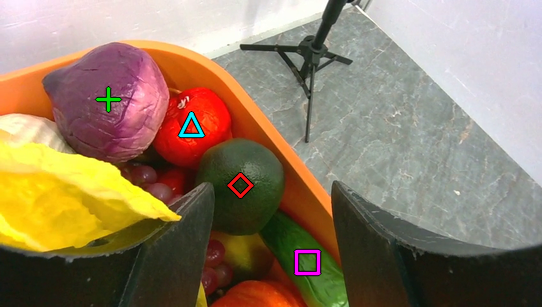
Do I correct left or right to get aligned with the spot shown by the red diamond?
Left.
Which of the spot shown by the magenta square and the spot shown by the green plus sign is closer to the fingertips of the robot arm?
The spot shown by the magenta square.
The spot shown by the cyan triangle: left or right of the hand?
Left.
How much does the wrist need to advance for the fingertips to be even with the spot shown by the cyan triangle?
51 mm.
